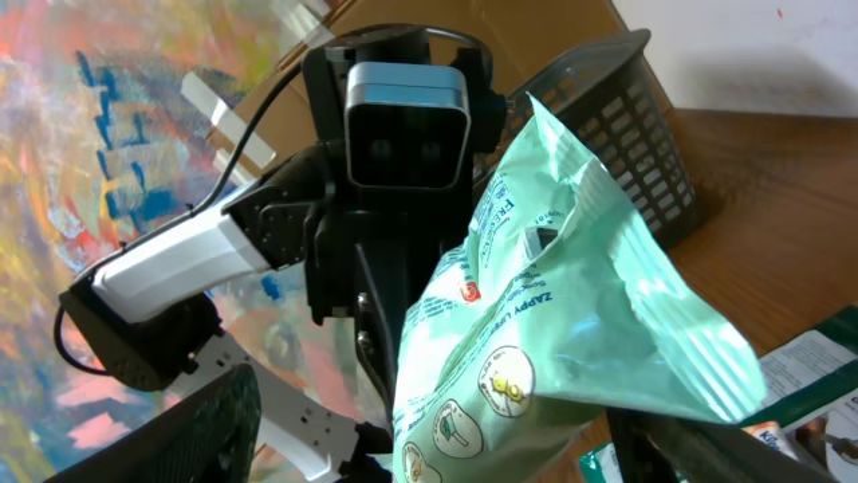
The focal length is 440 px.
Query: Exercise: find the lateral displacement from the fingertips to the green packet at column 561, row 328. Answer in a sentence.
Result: Compared with the fingertips, the green packet at column 561, row 328 sits off to the side by 2.4 centimetres right.
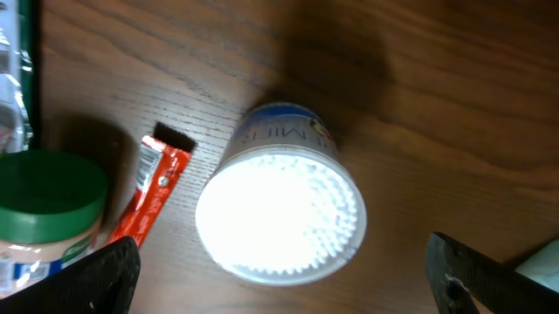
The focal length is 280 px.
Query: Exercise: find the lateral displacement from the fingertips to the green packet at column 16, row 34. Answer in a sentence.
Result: Compared with the fingertips, the green packet at column 16, row 34 sits off to the side by 15.2 centimetres left.
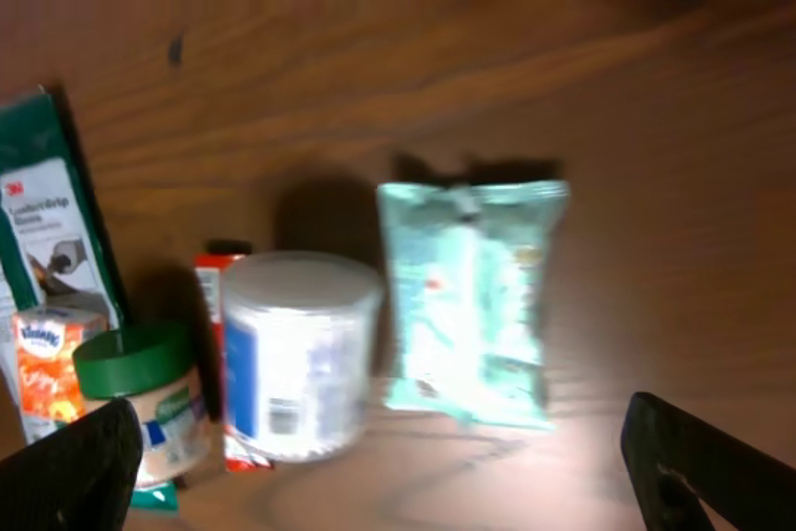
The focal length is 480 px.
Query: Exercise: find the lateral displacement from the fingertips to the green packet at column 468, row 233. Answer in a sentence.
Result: Compared with the fingertips, the green packet at column 468, row 233 sits off to the side by 4.3 centimetres right.
